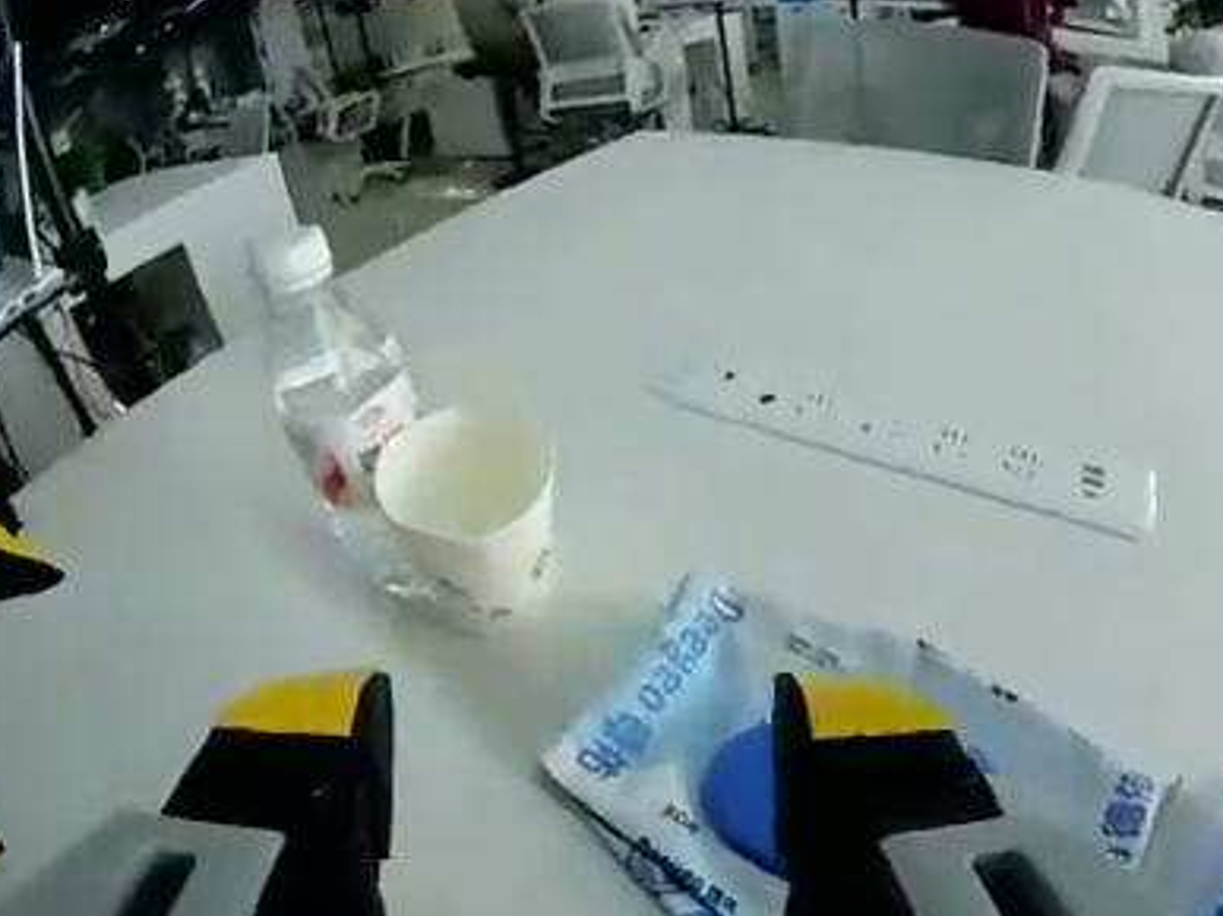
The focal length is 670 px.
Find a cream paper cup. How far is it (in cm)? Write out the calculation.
Location: (466, 478)
Opposite edges: (402, 549), (552, 475)
Span in the image = √((552 - 402)² + (549 - 475)²) = 167 px
Physical span ≈ 6.5 cm
Distance = focal length × physical span / span in the image = 670 × 6.5 / 167 = 26.1 cm
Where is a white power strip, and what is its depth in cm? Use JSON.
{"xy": [1085, 488], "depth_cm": 27.8}
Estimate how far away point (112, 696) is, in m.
0.274
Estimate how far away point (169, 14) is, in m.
4.301
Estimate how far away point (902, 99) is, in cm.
88.1
